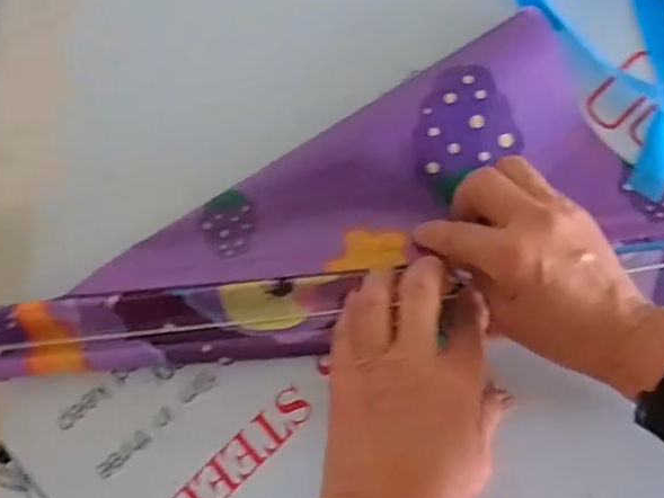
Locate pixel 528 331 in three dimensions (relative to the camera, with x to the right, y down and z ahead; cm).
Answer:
(10.4, 4.4, 37.0)

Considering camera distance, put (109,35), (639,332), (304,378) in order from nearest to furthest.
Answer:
(639,332) → (304,378) → (109,35)

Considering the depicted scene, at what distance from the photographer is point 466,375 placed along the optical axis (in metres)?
0.37

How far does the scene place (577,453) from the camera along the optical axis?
0.41 meters

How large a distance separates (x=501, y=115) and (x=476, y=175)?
0.08 meters

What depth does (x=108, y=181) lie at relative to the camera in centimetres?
49.1

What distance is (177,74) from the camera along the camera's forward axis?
0.51 meters

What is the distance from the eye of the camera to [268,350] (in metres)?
0.43

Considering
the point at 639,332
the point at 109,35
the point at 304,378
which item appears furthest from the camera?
the point at 109,35

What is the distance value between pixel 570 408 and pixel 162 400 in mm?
243

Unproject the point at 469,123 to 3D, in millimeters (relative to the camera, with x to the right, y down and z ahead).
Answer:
(89, -81, 449)

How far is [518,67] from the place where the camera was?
453 mm

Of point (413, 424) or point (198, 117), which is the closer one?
point (413, 424)

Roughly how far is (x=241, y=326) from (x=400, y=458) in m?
0.14

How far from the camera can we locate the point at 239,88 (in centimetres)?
52.6

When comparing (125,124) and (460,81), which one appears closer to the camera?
(460,81)

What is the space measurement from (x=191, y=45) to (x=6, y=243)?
0.601 ft

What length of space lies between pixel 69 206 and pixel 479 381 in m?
0.28

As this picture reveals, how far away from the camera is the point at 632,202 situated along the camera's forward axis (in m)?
0.44

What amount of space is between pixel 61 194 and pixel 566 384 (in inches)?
13.36

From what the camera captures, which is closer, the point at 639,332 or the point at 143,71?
the point at 639,332

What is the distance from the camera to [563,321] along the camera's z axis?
0.36m

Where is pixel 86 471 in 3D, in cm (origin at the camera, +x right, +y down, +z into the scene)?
(-14.0, 12.7, 42.5)
